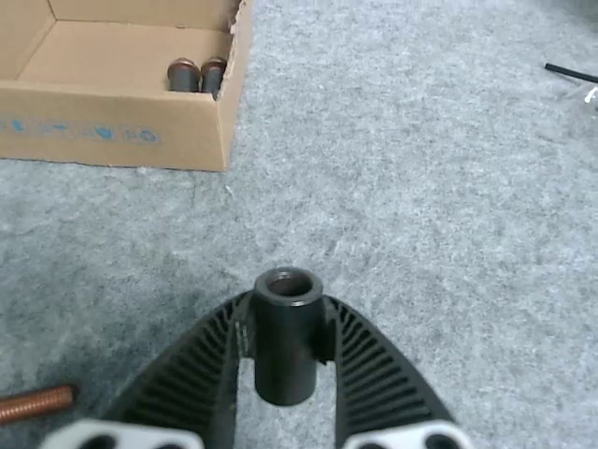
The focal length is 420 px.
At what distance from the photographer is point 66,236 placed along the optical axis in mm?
211

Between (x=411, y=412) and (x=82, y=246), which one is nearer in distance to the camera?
(x=411, y=412)

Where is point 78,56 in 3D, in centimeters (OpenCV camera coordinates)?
(-16.2, -11.8, 29.6)

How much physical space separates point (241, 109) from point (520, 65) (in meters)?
0.217

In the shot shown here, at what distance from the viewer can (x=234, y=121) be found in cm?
25.7

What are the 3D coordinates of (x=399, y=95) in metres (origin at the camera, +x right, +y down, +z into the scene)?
(0.062, -0.089, 0.293)

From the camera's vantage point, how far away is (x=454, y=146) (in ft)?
0.871

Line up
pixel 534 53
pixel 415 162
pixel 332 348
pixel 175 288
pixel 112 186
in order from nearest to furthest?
pixel 332 348 < pixel 175 288 < pixel 112 186 < pixel 415 162 < pixel 534 53

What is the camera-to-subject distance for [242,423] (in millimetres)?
167

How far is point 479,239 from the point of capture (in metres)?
0.224

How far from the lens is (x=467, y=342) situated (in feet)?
0.622

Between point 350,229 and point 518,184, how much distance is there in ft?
0.353

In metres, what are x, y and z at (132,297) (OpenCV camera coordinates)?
(-0.081, 0.033, 0.194)

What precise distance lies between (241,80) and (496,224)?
17.6 centimetres

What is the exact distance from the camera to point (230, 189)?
235 mm

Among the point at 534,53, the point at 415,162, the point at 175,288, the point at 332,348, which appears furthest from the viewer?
the point at 534,53

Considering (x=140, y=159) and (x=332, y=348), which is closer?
(x=332, y=348)

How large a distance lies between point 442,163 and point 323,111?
8.3 cm

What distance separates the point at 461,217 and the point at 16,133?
0.242 meters

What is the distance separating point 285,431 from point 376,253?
0.093 meters

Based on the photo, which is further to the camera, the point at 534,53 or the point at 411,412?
the point at 534,53

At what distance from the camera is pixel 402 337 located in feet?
0.622

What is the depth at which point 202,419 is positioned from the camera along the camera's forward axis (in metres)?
0.079
